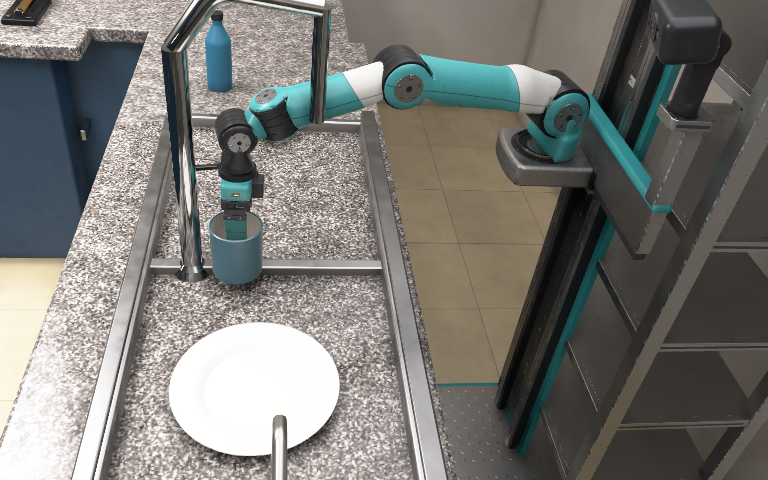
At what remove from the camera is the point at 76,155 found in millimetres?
2467

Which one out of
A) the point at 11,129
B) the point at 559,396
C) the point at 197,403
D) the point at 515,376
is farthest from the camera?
the point at 11,129

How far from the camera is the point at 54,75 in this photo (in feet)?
7.270

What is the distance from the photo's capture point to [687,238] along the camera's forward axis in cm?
121.7

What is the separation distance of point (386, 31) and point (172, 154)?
2.662 meters

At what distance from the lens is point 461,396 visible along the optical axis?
2190 mm

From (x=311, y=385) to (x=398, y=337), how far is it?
0.185m

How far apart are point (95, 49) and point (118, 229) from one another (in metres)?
1.134

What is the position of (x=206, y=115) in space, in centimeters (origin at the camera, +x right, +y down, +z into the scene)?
(-45.9, -32.2, 179.9)

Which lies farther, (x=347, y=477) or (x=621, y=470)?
(x=621, y=470)

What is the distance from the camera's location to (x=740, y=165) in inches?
43.21

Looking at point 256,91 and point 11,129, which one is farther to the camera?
point 11,129

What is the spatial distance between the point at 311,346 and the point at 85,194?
1.707 metres

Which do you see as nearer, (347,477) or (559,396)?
(347,477)

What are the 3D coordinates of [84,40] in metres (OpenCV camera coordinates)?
(-0.926, -0.617, 2.150)

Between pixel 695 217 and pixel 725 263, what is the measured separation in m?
0.475

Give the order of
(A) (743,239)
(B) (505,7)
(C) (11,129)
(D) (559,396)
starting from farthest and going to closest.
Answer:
(B) (505,7) → (C) (11,129) → (D) (559,396) → (A) (743,239)

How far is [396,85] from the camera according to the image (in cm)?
121.6

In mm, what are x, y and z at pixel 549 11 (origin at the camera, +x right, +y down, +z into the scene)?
(846, -1168, 3554)

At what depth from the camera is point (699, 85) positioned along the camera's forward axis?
1.058 metres

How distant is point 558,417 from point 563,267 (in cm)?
42.0

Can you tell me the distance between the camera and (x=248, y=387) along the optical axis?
1.173 metres

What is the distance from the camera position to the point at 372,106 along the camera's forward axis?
6.547 feet
